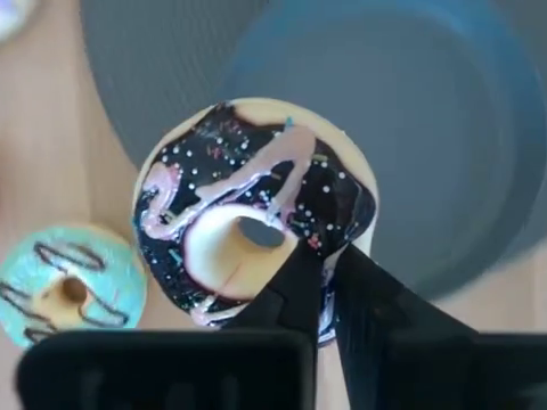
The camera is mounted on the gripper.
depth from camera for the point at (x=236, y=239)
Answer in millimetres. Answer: The camera is 116 millimetres from the point at (x=236, y=239).
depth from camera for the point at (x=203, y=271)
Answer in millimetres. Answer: The camera is 109 millimetres from the point at (x=203, y=271).
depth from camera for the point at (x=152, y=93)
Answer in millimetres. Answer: The camera is 222 millimetres from the point at (x=152, y=93).
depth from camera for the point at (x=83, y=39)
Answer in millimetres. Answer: The camera is 221 millimetres from the point at (x=83, y=39).
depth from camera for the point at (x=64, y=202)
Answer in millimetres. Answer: The camera is 228 millimetres from the point at (x=64, y=202).
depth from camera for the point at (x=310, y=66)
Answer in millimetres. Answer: The camera is 220 millimetres from the point at (x=310, y=66).
